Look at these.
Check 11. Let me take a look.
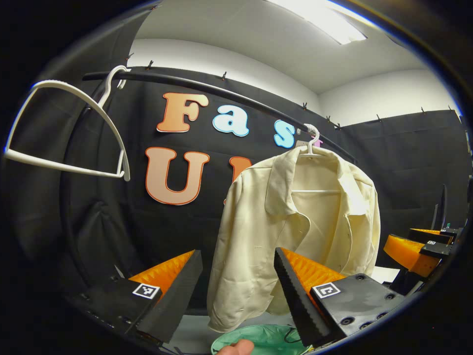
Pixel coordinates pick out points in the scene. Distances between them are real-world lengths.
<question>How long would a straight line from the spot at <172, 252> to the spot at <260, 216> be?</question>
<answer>661 mm</answer>
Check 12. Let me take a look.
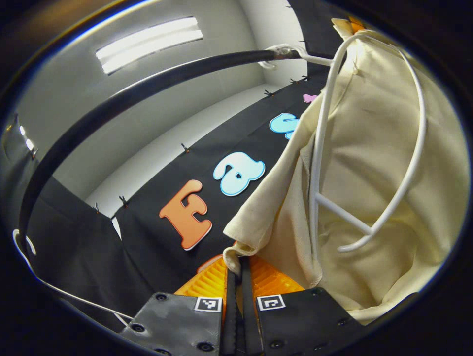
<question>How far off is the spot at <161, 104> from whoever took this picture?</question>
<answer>1381 mm</answer>
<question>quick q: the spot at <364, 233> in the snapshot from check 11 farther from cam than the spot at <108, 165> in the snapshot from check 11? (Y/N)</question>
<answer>N</answer>
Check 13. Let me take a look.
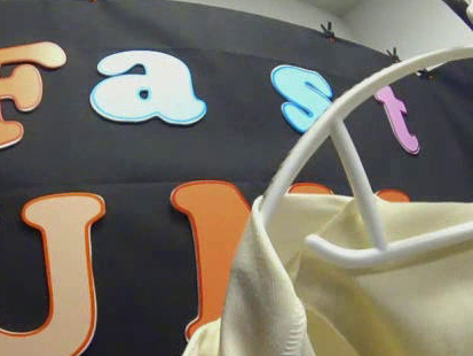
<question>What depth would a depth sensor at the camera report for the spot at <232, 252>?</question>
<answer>624 mm</answer>
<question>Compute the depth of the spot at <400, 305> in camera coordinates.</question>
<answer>150 mm</answer>
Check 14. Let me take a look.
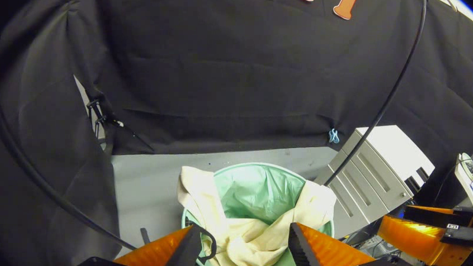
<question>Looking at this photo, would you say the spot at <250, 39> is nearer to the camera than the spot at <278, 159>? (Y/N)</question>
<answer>Y</answer>
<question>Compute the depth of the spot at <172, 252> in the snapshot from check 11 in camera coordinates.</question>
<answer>718 mm</answer>
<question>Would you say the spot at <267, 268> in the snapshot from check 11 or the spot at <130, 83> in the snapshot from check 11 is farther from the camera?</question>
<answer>The spot at <130, 83> in the snapshot from check 11</answer>
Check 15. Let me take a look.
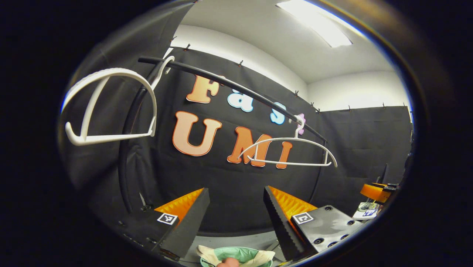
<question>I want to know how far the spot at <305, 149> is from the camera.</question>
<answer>1195 mm</answer>
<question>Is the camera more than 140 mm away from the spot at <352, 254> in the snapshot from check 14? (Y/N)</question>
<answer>N</answer>
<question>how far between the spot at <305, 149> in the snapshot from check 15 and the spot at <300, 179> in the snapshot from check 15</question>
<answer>394 mm</answer>
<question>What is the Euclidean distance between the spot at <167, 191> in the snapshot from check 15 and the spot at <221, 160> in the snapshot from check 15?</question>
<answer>522 mm</answer>
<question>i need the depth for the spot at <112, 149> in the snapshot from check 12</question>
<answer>1225 mm</answer>
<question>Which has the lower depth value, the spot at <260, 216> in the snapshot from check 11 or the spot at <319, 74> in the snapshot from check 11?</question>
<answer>The spot at <260, 216> in the snapshot from check 11</answer>
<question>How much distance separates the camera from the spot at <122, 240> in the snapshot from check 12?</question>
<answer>681 mm</answer>
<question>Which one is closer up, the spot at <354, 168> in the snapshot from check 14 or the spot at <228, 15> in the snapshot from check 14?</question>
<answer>The spot at <228, 15> in the snapshot from check 14</answer>
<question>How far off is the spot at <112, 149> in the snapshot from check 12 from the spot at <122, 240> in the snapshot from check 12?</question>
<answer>1105 mm</answer>
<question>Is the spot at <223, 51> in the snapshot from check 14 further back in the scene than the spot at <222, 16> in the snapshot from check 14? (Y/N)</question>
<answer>Y</answer>
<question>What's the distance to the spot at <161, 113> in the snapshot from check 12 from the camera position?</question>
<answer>1448 mm</answer>
